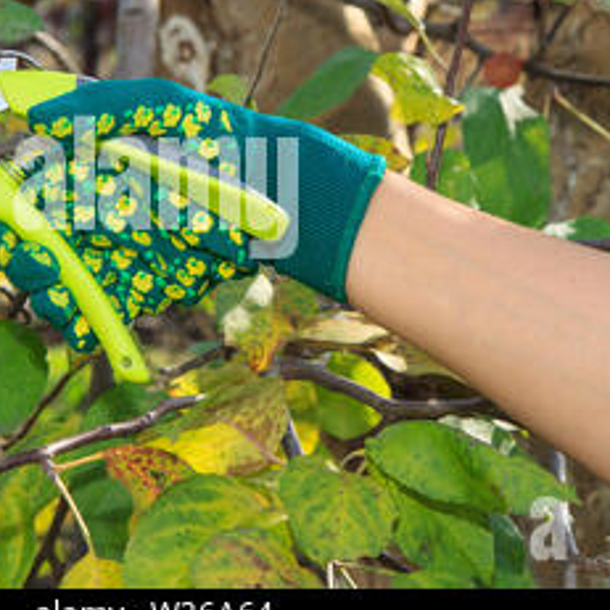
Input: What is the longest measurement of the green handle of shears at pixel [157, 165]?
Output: Approximately 132 mm.
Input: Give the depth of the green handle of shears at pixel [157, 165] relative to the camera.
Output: It's roughly 629 mm from the lens.
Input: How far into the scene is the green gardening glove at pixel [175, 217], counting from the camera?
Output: Close to 647 mm.
